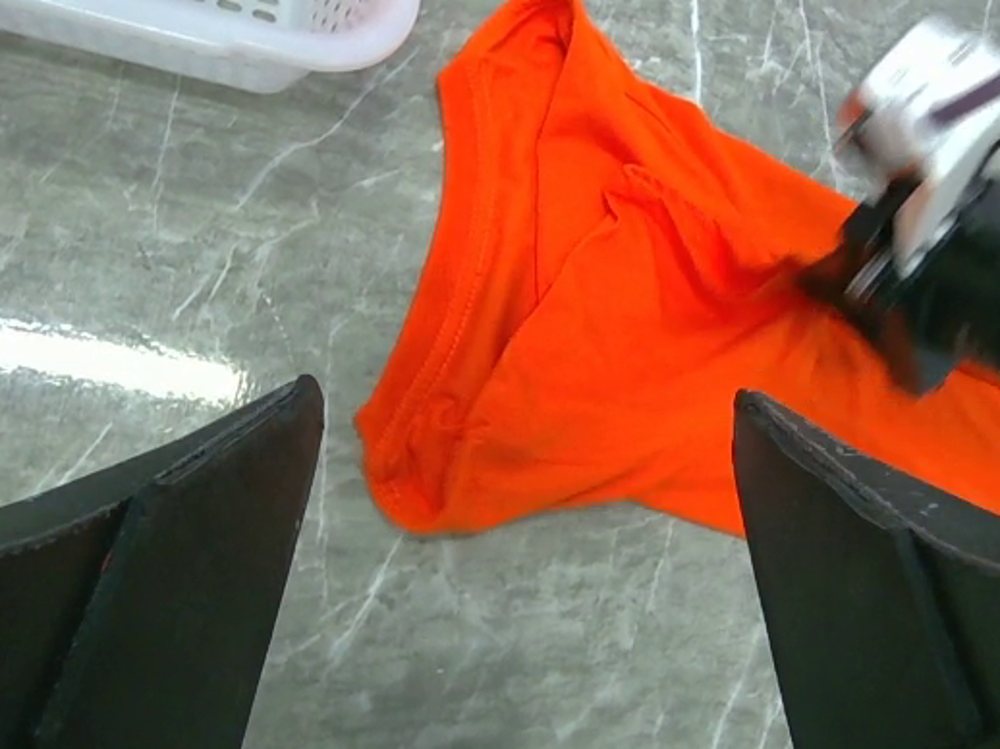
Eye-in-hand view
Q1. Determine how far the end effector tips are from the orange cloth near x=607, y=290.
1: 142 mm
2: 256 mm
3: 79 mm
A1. 2: 256 mm

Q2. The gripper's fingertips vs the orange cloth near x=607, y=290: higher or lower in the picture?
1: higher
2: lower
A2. 2: lower

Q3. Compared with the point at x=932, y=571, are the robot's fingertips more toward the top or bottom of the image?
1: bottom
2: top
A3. 2: top

